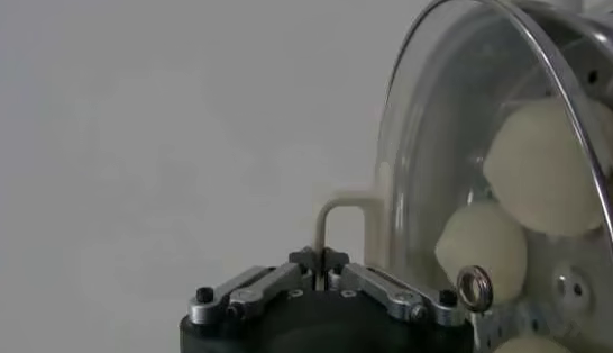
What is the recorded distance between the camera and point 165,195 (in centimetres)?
53.5

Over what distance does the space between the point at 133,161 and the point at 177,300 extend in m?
0.216

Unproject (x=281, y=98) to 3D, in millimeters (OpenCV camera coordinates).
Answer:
(-37, -113, 532)

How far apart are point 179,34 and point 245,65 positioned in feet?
0.351

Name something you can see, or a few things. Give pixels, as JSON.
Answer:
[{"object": "glass lid", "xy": [520, 172]}]

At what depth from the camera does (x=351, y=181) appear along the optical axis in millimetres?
549

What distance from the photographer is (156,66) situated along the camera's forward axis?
52.7cm

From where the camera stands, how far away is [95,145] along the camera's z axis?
0.536 m

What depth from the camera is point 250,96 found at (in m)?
0.528

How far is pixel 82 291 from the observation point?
1.787 feet

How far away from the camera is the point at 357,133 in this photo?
0.545 m

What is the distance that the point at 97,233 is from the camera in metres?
0.541

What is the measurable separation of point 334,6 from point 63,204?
0.497 m

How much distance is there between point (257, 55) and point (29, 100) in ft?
1.144

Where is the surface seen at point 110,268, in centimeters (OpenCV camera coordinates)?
(-29.3, 13.6, 54.3)
